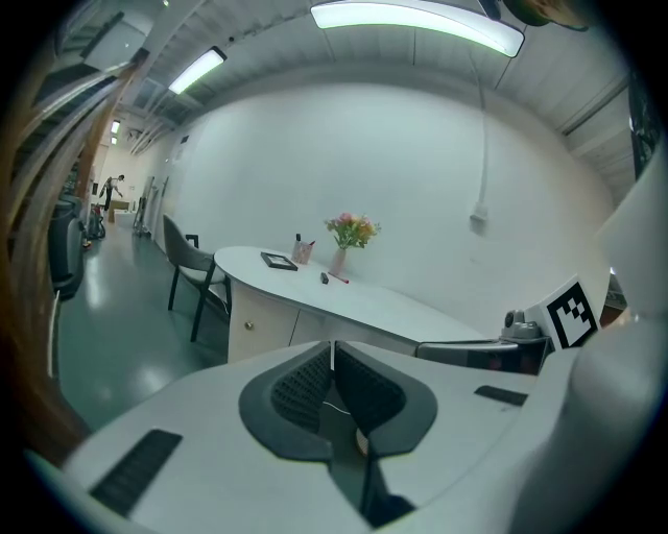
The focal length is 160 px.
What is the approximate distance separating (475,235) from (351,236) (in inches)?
28.74

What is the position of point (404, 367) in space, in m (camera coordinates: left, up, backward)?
(-0.037, -0.054, -0.069)

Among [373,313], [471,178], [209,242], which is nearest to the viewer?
[373,313]

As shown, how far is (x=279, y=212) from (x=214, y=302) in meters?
1.168

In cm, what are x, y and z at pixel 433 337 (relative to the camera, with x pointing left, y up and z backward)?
(-29.5, -21.5, -39.3)

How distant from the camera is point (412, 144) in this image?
786mm

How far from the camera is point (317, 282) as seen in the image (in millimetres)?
572

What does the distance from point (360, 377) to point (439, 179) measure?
1.072 m

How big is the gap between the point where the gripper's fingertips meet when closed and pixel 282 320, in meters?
0.413

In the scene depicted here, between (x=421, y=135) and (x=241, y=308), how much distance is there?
1.331 m

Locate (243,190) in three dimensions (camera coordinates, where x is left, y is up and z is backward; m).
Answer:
(0.767, 0.639, -1.185)

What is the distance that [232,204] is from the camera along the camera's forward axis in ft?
4.040

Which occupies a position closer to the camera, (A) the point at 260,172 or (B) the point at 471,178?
(B) the point at 471,178

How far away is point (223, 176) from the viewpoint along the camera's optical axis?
127.6cm

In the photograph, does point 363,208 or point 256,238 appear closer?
point 363,208

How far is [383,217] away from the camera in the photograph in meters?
0.869

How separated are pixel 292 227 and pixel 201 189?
1.417 m

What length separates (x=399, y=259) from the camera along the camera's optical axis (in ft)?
2.795

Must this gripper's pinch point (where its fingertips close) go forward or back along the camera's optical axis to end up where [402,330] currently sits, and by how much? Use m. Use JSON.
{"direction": "forward", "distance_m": 0.280}

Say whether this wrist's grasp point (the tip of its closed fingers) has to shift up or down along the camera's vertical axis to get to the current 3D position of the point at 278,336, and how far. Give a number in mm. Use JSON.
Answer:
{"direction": "down", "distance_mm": 184}

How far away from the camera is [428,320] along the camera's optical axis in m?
0.537

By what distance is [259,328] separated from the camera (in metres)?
0.461

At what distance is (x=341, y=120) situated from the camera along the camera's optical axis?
0.908 m

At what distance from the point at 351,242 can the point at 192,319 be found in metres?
1.424

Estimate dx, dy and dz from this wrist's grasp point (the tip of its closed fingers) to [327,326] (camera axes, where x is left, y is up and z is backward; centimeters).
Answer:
(3.0, -19.3, -48.5)

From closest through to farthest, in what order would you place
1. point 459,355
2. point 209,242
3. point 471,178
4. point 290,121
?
point 459,355 < point 471,178 < point 290,121 < point 209,242
